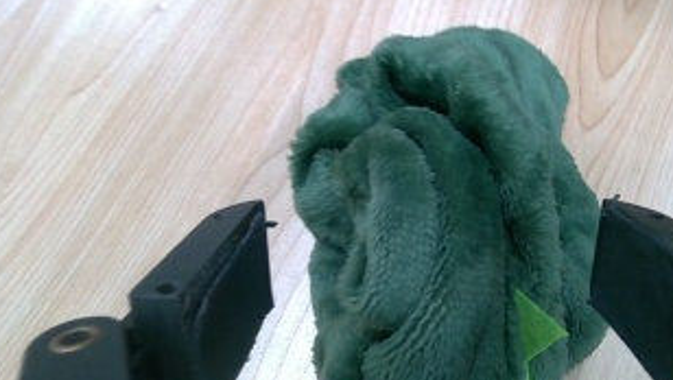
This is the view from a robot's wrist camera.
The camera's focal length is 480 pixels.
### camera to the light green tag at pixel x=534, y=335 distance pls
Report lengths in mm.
The camera sees the light green tag at pixel x=534, y=335 at a depth of 108 mm.

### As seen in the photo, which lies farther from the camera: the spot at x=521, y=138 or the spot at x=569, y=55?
From the camera's viewpoint, the farther of the spot at x=521, y=138 and the spot at x=569, y=55 is the spot at x=569, y=55.

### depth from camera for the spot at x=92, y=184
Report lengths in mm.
Relative to the camera, the spot at x=92, y=184 sits at a depth of 220 mm.

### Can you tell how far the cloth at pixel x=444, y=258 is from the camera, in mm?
Relative to the camera, the cloth at pixel x=444, y=258 sits at a depth of 104 mm.

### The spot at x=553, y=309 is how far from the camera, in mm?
The spot at x=553, y=309 sits 97 mm from the camera.

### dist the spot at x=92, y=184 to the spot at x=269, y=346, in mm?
As the crow flies, the spot at x=92, y=184 to the spot at x=269, y=346 is 108 mm.

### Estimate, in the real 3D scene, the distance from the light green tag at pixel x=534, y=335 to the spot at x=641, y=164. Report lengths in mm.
As the crow flies, the light green tag at pixel x=534, y=335 to the spot at x=641, y=164 is 124 mm.

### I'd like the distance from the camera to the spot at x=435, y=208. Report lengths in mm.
The estimated depth of the spot at x=435, y=208 from the camera is 107 mm.

